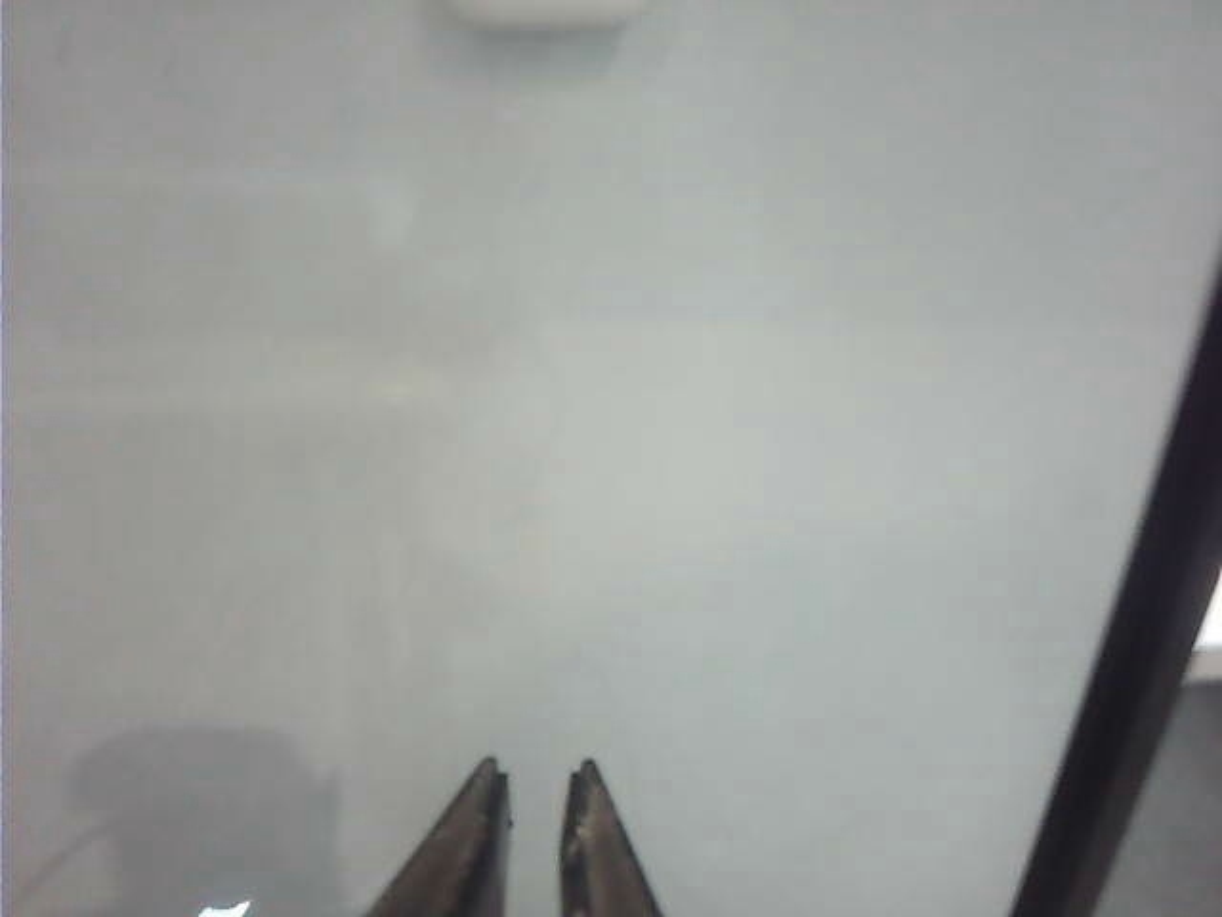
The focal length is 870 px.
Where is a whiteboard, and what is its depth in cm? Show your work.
Position in the image: (726, 423)
Edges: (14, 458), (1156, 458)
Size in the image = 1156 - 14 = 1142 px
Actual size ≈ 46.2 cm
Depth = focal length · actual size / size in the image = 870 · 46.2 / 1142 = 35.2 cm
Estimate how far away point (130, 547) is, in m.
0.32
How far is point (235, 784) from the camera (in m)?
0.38
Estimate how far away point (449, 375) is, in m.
0.32
